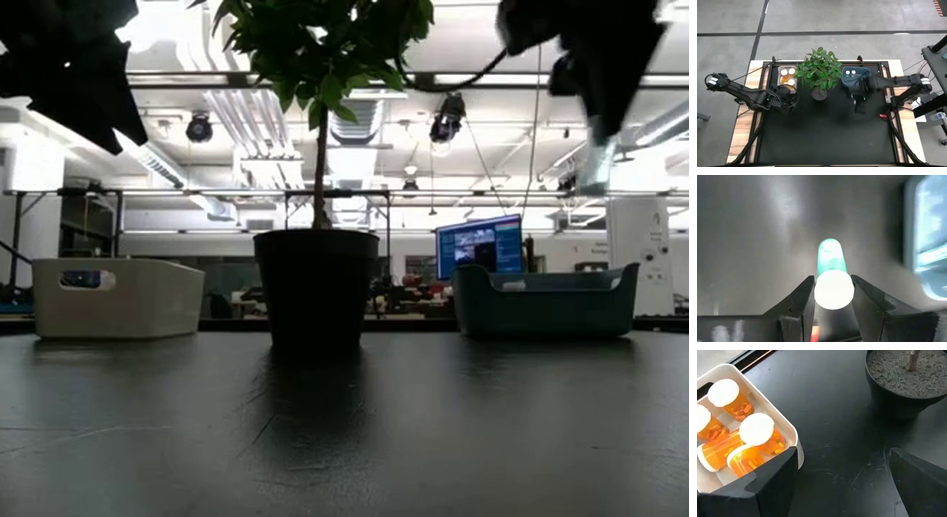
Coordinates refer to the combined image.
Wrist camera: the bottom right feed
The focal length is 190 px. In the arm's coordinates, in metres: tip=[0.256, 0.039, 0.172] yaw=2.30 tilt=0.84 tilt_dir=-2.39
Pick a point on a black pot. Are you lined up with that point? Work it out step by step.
Black pot: pixel (912, 372)
Going straight down, the gripper lands at: (839, 494)
Error right in the image: about 0.101 m
Error up in the image: about 0.140 m
Image right, in the arm's axes = (cos(yaw), sin(yaw)) = (cos(2.30), sin(2.30)) = (-0.666, 0.746)
Image up, in the arm's axes = (-sin(yaw), cos(yaw)) = (-0.746, -0.666)
Move = error right * image right + error up * image up = 0.101 * (-0.666, 0.746) + 0.140 * (-0.746, -0.666) = (-0.172, -0.018) m
New position = tip + move = (0.256, 0.039) + (-0.172, -0.018) = (0.084, 0.021) m
Length of the move = sqrt((-0.172)^2 + (-0.018)^2) = 0.173 m
Lined up (within 0.02 m)? 0.173 >= 0.02, so no
